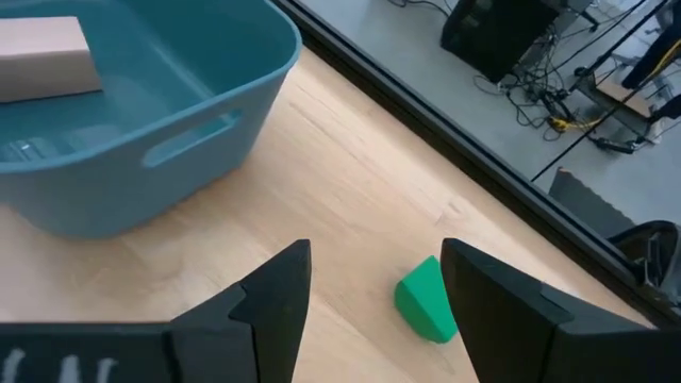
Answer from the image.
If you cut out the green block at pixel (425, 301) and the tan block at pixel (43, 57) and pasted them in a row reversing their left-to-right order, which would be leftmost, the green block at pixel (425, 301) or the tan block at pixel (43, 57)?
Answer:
the green block
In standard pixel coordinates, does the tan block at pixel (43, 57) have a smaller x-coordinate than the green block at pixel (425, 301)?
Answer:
yes
